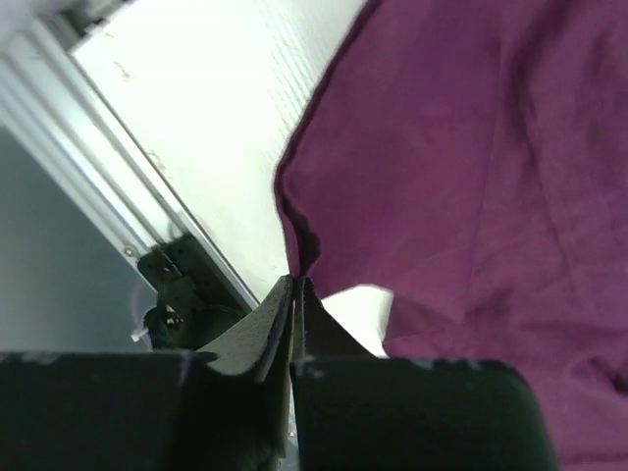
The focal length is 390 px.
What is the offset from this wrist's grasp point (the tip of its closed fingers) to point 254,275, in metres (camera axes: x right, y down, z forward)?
(-0.049, 0.016, 0.212)

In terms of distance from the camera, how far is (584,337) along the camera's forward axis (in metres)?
0.311

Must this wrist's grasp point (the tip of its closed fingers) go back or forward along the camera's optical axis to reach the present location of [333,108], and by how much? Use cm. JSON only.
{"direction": "forward", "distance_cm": 11.4}

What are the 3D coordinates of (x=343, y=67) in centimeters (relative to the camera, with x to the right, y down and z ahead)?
(2.1, -11.2, 24.9)

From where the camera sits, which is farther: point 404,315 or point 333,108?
point 404,315

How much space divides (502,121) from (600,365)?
0.227 metres

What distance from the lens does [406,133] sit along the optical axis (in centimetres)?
26.7

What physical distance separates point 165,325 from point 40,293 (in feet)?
0.421

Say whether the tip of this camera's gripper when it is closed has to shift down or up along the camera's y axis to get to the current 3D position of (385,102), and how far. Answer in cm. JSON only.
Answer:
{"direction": "up", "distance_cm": 10.9}

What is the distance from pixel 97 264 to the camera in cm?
37.9

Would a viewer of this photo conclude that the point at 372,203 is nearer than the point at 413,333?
Yes

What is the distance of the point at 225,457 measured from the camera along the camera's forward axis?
0.151 feet

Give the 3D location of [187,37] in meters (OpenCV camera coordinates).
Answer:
(-0.086, -0.140, 0.264)

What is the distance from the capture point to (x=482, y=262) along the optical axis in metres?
0.322

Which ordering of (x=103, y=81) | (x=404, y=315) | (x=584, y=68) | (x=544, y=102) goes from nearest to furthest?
(x=584, y=68) < (x=544, y=102) < (x=103, y=81) < (x=404, y=315)

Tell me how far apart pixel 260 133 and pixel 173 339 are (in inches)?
9.68

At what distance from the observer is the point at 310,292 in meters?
0.121

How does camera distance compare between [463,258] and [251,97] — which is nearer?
[251,97]

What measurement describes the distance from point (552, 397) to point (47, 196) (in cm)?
51.5

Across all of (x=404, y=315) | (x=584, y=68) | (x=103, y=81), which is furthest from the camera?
(x=404, y=315)

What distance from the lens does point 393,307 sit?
1.174 feet

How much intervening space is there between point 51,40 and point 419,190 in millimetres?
287

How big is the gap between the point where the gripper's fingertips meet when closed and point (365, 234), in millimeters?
143

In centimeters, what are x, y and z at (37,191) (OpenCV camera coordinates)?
(-24.7, -4.3, 34.4)

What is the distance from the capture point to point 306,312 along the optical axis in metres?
0.103

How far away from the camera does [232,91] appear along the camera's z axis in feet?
0.915
